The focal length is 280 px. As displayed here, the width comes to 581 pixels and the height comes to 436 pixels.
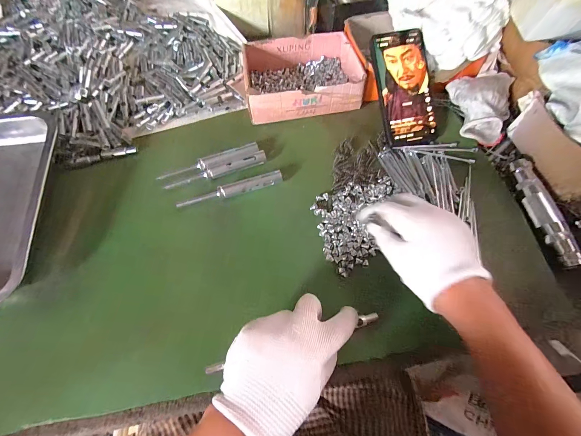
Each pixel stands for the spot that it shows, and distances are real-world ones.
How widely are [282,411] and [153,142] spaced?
1.310 feet

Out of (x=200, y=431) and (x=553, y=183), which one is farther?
(x=553, y=183)

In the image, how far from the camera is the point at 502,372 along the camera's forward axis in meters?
0.239

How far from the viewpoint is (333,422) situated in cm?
38.1

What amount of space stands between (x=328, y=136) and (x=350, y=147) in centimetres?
3.9

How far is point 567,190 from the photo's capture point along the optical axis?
13.38 inches

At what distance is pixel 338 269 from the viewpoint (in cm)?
32.4

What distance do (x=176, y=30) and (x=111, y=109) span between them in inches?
8.83

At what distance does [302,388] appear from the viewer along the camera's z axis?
218 millimetres

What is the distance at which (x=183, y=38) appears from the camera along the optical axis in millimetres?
527

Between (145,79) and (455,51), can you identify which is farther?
(145,79)

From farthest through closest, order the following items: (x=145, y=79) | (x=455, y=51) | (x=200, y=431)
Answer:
(x=145, y=79), (x=455, y=51), (x=200, y=431)

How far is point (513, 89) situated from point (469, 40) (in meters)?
0.109

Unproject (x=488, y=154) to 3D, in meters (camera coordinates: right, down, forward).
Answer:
(0.283, -0.090, 0.394)

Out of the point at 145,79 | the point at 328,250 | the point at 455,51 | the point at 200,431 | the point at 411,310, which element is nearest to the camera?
the point at 200,431

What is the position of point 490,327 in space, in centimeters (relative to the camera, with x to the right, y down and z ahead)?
(17.5, 9.6, 24.1)

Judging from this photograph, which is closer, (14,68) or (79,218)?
(79,218)

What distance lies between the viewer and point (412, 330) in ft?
0.969

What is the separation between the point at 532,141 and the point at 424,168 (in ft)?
0.457

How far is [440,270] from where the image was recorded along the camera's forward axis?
237 millimetres

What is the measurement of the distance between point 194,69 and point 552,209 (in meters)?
0.557

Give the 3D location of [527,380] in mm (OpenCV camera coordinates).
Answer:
(197, 135, 229)

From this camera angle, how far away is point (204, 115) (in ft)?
1.467
